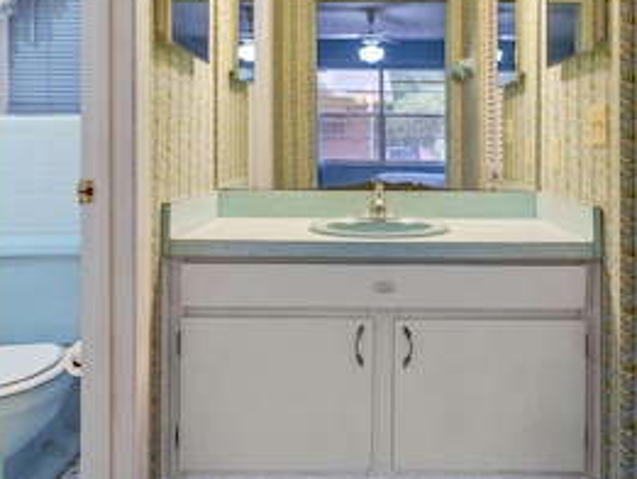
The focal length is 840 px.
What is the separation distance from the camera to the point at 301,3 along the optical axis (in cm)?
268

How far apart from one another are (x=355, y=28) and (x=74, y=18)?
115 centimetres

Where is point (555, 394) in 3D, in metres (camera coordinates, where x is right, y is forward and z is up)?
(0.63, 2.23, -0.40)

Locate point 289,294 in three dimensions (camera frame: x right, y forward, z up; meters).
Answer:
(-0.07, 2.24, -0.14)

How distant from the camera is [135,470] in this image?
2.10m

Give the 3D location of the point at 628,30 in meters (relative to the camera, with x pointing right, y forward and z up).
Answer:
(0.75, 1.94, 0.50)

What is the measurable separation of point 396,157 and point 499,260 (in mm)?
633

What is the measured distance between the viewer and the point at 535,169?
2702 mm

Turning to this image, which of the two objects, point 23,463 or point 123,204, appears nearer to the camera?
point 123,204

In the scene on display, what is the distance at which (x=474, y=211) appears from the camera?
8.97ft

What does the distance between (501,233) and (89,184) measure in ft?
3.84

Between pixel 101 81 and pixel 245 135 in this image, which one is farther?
pixel 245 135

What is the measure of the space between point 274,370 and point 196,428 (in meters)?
0.26

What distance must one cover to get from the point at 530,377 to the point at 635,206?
0.54m

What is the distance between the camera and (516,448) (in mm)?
2248

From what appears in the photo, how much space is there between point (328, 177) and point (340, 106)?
0.23m

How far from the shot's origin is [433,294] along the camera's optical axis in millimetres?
2218

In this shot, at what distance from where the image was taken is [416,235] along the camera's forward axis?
2.41 meters

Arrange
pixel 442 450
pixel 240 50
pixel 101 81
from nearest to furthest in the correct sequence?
pixel 101 81 → pixel 442 450 → pixel 240 50

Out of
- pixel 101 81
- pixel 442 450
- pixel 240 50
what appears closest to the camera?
pixel 101 81

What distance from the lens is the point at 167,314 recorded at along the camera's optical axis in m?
2.27

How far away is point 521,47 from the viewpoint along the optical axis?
2.62 metres
